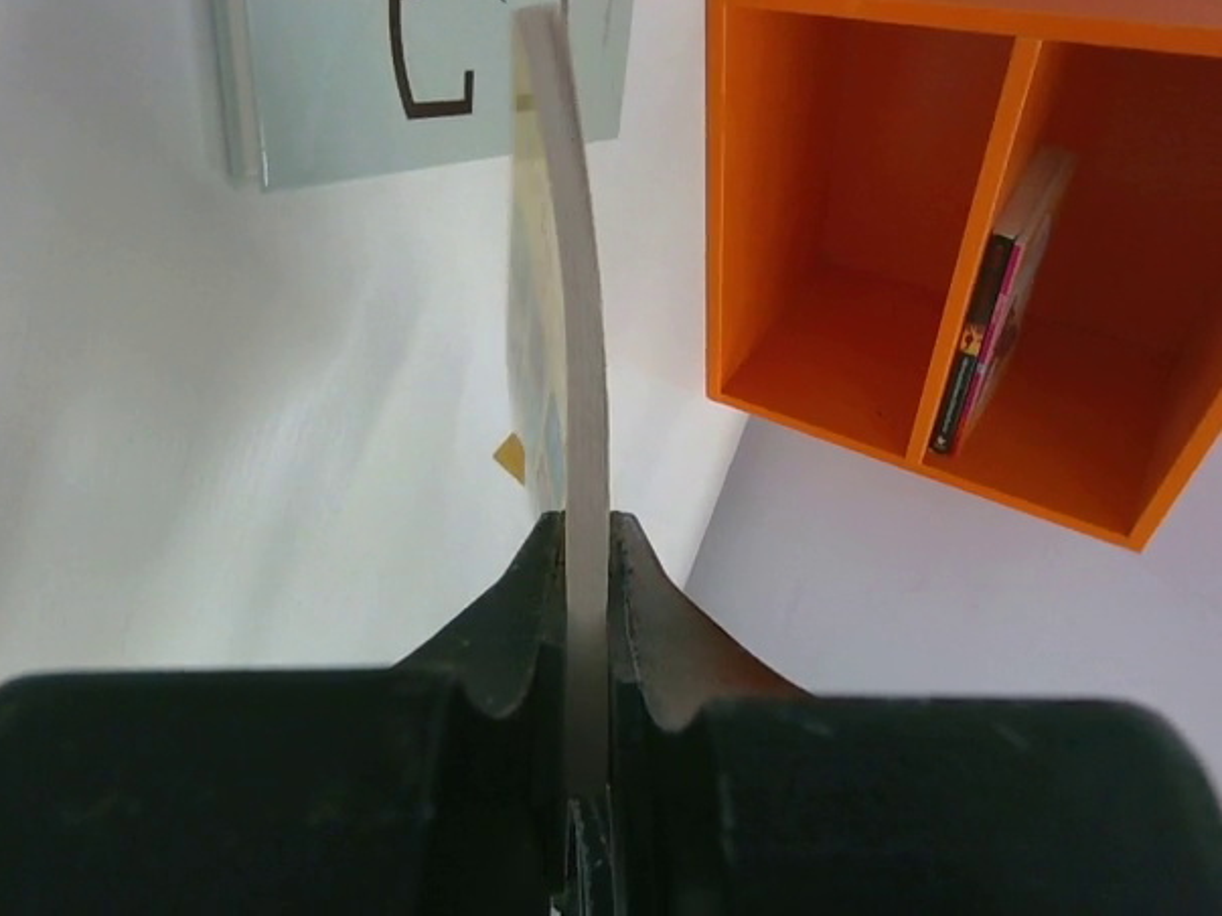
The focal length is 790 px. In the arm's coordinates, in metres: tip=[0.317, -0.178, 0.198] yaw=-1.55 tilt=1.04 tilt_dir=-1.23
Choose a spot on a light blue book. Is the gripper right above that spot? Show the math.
Light blue book: at (363, 53)
Where the gripper would land: (69, 317)
Offset right in the image: about 0.112 m
Offset up in the image: about 0.058 m
Image right, in the arm's axes = (cos(yaw), sin(yaw)) = (cos(-1.55), sin(-1.55)) = (0.021, -1.000)
Image up, in the arm's axes = (-sin(yaw), cos(yaw)) = (1.000, 0.021)
Move = offset right * image right + offset up * image up = 0.112 * (0.021, -1.000) + 0.058 * (1.000, 0.021) = (0.060, -0.111) m
Goal = tip + move = (0.317, -0.178) + (0.060, -0.111) = (0.377, -0.289) m
Length of the move = sqrt(0.060^2 + (-0.111)^2) = 0.126 m
Lined up (within 0.02 m)? 0.126 >= 0.02, so no
